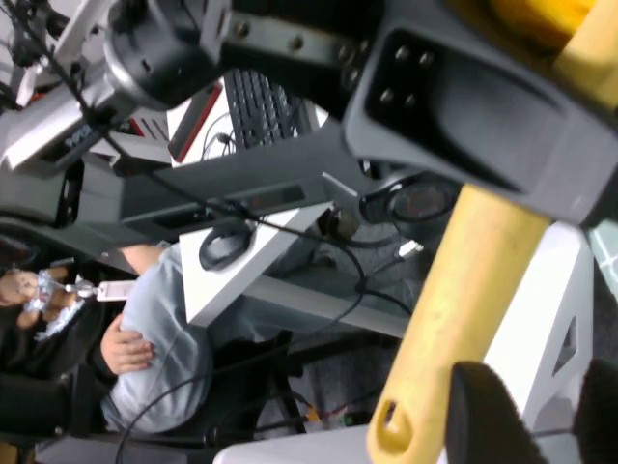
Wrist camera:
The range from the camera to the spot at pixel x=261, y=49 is 160 millimeters.
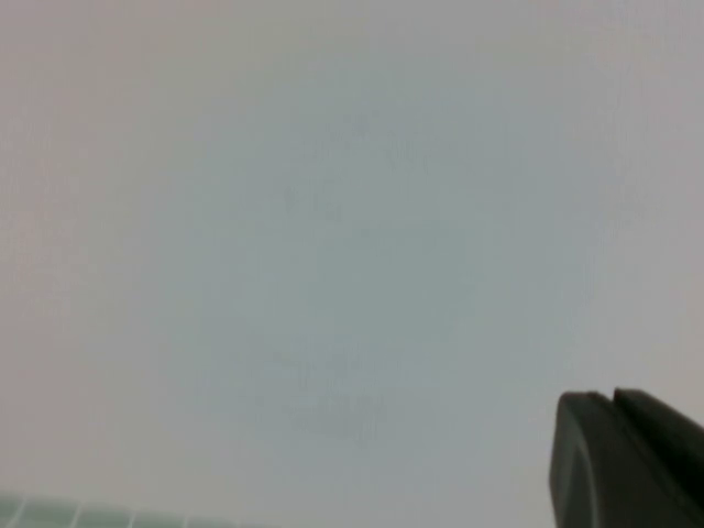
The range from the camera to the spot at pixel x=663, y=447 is 92 millimeters.
